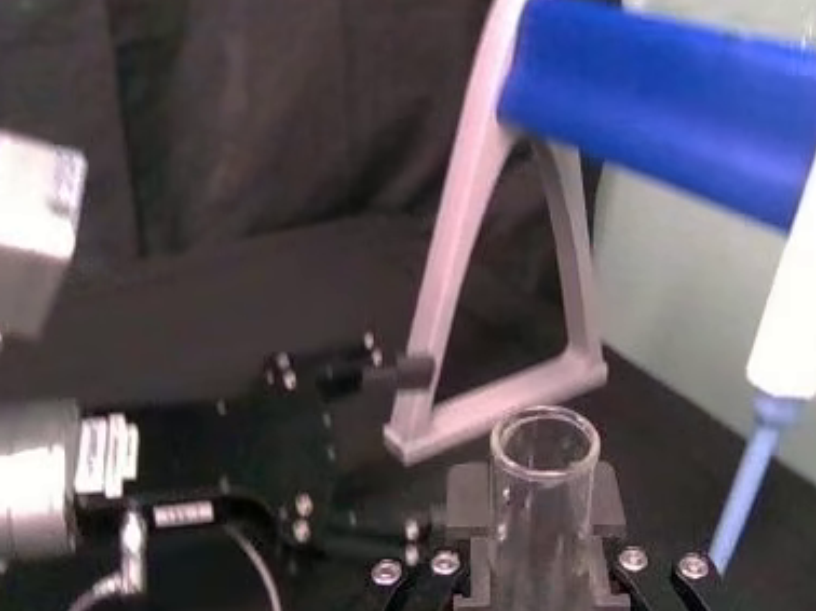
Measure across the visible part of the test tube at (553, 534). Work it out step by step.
True size ≈ 1.5 cm
Endpoints: (496, 534), (589, 535)
Apparent size = √((589 - 496)² + (535 - 534)²) = 93 px
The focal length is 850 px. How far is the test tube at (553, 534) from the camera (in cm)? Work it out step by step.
Depth = focal length · true size / apparent size = 850 · 1.5 / 93 = 13.7 cm
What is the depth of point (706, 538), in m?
0.470
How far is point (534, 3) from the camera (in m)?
0.437
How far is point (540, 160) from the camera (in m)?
0.502
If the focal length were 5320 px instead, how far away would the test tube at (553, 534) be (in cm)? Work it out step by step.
Depth = focal length · true size / apparent size = 5320 · 1.5 / 93 = 85.8 cm
